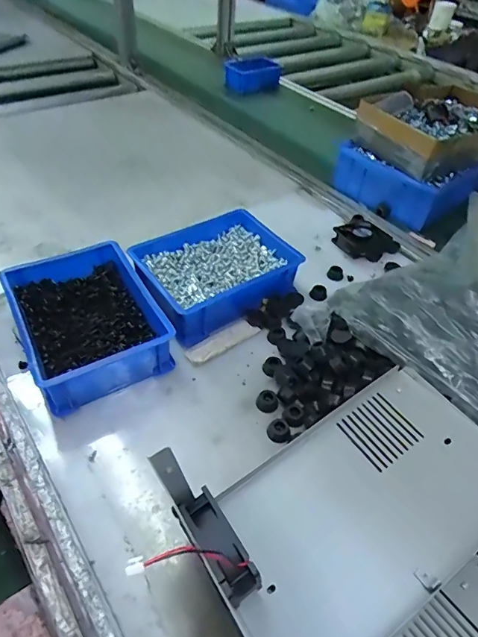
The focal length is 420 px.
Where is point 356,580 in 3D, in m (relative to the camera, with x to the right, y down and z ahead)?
(0.097, 0.215, 0.348)

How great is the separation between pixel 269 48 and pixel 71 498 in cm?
161.7

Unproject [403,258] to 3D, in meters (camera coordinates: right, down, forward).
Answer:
(0.266, -0.097, 0.683)

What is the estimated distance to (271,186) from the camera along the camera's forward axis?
3.842 ft

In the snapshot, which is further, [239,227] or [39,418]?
[239,227]

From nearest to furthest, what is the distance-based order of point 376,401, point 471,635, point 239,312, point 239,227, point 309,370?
point 471,635 → point 376,401 → point 309,370 → point 239,312 → point 239,227

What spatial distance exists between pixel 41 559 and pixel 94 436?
116 millimetres

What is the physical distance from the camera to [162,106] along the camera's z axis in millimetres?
1115

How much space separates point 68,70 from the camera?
1.126 meters

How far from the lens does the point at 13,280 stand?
50.2 centimetres

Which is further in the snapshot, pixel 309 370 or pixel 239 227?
pixel 239 227

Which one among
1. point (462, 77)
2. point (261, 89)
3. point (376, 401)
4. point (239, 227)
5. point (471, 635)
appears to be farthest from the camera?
point (462, 77)

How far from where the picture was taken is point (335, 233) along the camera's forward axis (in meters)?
0.700

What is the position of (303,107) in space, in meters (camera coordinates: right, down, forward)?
(0.193, -0.635, 1.273)

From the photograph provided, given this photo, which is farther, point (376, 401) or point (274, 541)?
point (376, 401)

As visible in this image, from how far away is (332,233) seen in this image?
2.313ft

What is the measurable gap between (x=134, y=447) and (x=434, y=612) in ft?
0.962

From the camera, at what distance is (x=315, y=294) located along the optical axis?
595mm

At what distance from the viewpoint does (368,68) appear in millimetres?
1473

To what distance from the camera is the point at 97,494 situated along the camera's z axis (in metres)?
0.399

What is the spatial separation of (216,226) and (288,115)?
860mm

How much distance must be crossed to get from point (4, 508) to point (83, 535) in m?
0.078

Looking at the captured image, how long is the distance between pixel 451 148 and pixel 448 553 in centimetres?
58.6
